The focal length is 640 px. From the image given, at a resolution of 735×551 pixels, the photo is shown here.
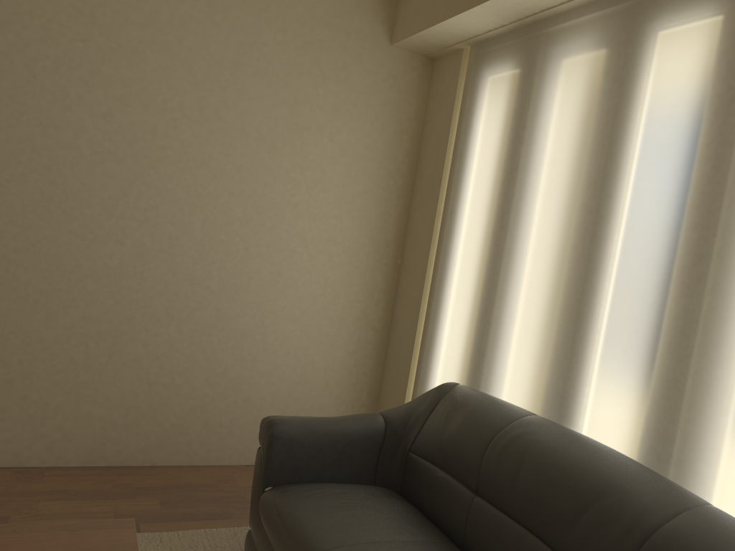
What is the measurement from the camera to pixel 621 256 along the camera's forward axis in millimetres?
2361

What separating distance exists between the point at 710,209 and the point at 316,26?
2416 mm

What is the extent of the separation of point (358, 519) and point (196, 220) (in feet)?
6.29

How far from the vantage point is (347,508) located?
2366 mm

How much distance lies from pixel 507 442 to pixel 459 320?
3.62 feet

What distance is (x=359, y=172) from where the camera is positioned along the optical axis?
3.83 metres

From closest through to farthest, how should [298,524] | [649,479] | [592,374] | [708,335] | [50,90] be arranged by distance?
[649,479] < [708,335] < [298,524] < [592,374] < [50,90]

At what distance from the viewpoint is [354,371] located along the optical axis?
3996 millimetres

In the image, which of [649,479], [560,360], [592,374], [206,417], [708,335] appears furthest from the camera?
[206,417]

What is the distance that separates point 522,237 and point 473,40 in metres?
1.23

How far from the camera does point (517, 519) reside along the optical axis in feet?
6.83

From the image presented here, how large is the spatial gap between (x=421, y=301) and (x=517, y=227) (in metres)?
0.94

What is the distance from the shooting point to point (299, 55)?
3.60m

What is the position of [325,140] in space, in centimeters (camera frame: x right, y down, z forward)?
(-25, -79, 372)

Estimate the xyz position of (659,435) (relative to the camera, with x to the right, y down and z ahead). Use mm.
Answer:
(975, 535, 2121)

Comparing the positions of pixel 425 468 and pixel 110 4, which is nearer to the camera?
pixel 425 468

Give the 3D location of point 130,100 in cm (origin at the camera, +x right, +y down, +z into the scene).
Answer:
(-122, -90, 328)

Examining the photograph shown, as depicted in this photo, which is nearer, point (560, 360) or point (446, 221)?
point (560, 360)

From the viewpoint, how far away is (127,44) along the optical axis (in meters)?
3.24

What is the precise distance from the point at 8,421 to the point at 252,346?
129 cm

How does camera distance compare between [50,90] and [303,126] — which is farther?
[303,126]

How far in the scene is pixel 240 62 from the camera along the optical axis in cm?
347

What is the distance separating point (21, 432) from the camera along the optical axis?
10.8 ft
